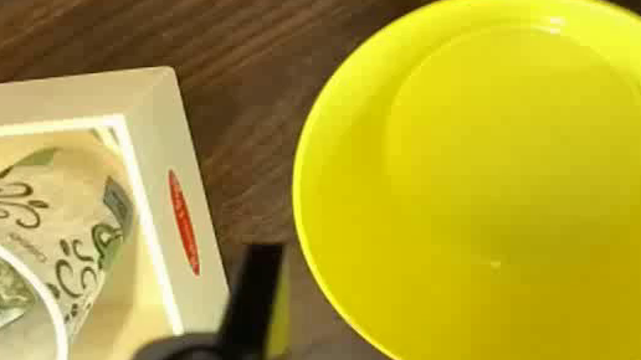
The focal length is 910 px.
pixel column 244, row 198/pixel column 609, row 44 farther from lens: Pixel column 244, row 198.
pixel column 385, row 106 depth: 15.7 inches.
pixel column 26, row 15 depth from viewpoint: 16.8 inches.
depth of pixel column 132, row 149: 14.7 inches.
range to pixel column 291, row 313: 18.6 inches.
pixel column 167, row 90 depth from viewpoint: 16.4 inches.
